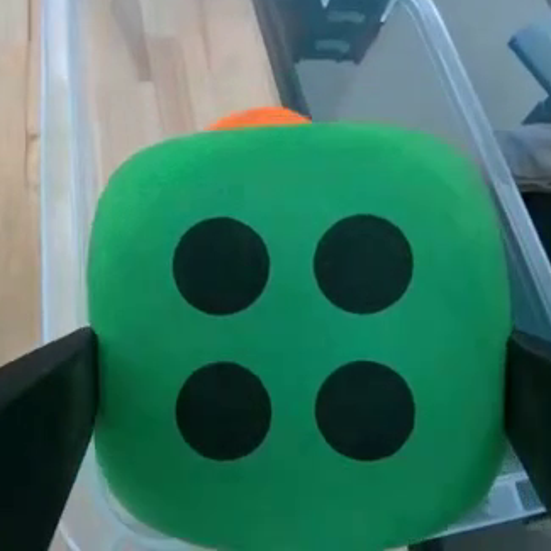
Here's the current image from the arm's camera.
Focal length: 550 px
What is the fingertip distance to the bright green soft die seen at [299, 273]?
Around 2 centimeters to the bright green soft die seen at [299, 273].
